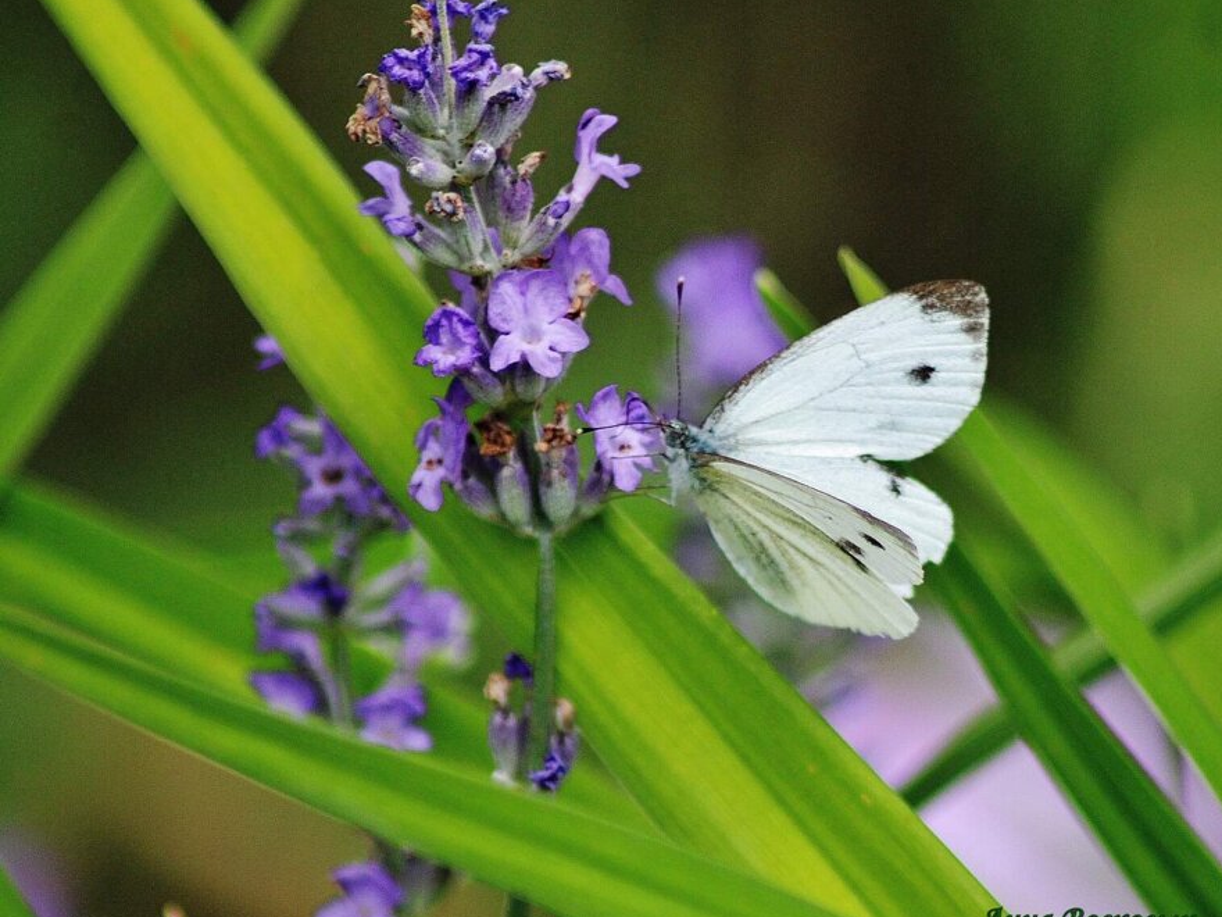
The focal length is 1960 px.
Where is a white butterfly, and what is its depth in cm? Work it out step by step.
Pixel: (831, 453)
Edge pixels: (761, 595), (942, 284)
Apparent size = √((942 - 761)² + (595 - 284)²) = 360 px
Real size ≈ 3.1 cm
Depth = focal length × real size / apparent size = 1960 × 3.1 / 360 = 16.9 cm
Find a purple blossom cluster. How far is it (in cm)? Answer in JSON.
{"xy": [328, 642], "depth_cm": 16.9}
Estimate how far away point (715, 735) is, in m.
0.152
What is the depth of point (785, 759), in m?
0.151
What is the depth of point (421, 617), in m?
0.165
